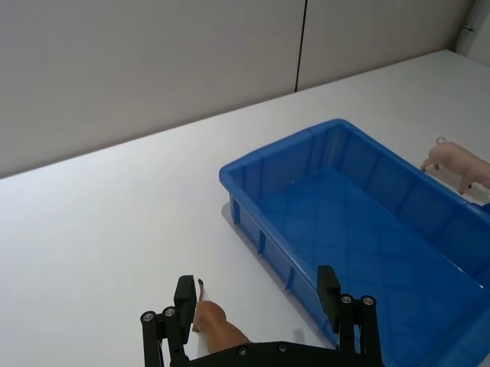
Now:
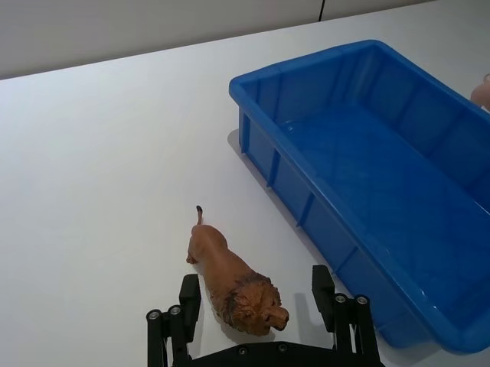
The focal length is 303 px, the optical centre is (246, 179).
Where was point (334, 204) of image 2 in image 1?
[309, 277]
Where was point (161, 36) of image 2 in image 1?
[158, 120]
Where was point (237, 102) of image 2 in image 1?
[226, 189]
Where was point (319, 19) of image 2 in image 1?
[295, 90]
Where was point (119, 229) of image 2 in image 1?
[132, 305]
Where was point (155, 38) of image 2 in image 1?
[153, 122]
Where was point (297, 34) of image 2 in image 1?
[276, 106]
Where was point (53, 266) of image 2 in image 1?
[76, 345]
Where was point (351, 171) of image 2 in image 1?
[329, 234]
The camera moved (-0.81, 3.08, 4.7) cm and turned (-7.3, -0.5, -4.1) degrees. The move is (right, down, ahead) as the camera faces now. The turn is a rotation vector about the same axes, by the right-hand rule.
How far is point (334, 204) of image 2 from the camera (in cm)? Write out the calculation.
Match in image 1: (309, 277)
Lens distortion: small
Corrected for the turn = (309, 277) rotated by (7.3, 0.5, 4.1) degrees = (304, 240)
Parallax in y = 240 - 204 = 36 px
Pixels from centre = 240 - 179 = 61 px
Depth = (focal length · move down - pixels from centre · move ahead) / parallax = (303 · 3.08 - 61 · 4.7) / 36 = (933.24 - 286.7) / 36 = 646.54 / 36 = 18.0 cm
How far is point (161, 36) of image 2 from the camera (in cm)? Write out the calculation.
Match in image 1: (158, 120)
Lens distortion: small
Corrected for the turn = (158, 120) rotated by (7.3, 0.5, 4.1) degrees = (164, 73)
Parallax in y = 73 - 36 = 37 px
Pixels from centre = 73 - 179 = -106 px
Depth = (focal length · move down - pixels from centre · move ahead) / parallax = (303 · 3.08 - (-106) · 4.7) / 37 = (933.24 - (-498.2)) / 37 = 1431.44 / 37 = 38.7 cm
